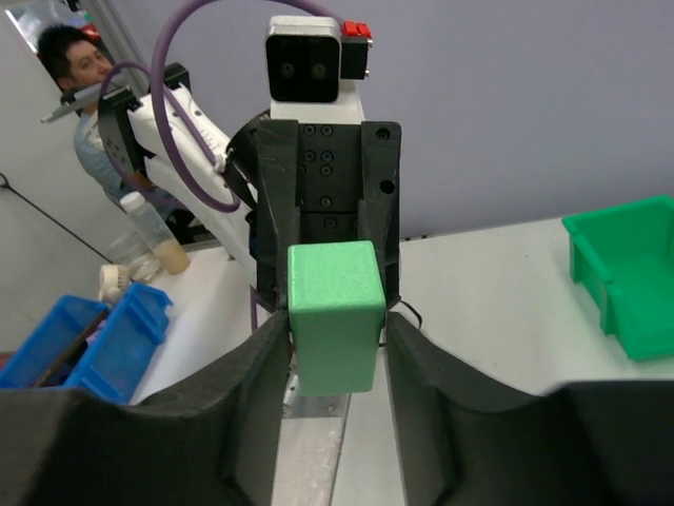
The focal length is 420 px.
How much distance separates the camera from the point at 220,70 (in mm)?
628

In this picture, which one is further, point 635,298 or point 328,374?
point 635,298

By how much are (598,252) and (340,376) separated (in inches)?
19.83

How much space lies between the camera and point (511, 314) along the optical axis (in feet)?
1.667

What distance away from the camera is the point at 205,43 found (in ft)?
1.996

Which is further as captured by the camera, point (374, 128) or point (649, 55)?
point (649, 55)

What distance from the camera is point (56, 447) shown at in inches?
1.26

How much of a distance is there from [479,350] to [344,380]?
1.242 ft

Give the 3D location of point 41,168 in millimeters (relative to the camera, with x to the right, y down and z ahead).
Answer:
(-1584, -476, 2132)

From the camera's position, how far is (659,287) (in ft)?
1.528

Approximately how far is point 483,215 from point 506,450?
2.222ft

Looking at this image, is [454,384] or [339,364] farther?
[339,364]

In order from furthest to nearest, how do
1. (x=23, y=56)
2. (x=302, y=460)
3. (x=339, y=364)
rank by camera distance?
(x=23, y=56)
(x=302, y=460)
(x=339, y=364)

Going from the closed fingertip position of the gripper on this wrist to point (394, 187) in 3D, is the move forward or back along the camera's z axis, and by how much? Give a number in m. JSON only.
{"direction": "forward", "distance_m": 0.058}

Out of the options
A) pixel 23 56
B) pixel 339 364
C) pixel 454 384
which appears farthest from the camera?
pixel 23 56

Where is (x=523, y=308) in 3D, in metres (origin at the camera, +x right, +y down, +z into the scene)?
(0.220, 0.060, 0.509)

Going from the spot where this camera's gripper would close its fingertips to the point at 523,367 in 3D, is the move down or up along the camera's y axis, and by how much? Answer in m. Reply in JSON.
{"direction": "down", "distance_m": 0.099}

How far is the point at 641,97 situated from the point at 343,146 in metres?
0.516

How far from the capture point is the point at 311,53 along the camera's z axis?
22.8cm

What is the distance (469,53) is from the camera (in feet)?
1.795

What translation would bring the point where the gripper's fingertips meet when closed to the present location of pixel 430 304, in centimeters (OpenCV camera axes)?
(11.8, 4.3, 42.1)

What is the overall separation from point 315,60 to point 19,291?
2.475 metres

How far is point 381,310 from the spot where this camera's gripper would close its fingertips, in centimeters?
2.5

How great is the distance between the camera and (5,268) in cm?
202.6

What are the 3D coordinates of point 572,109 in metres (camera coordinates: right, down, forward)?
(0.312, -0.207, 0.564)

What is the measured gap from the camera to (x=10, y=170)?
202.7cm

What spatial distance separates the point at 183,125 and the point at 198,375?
371mm
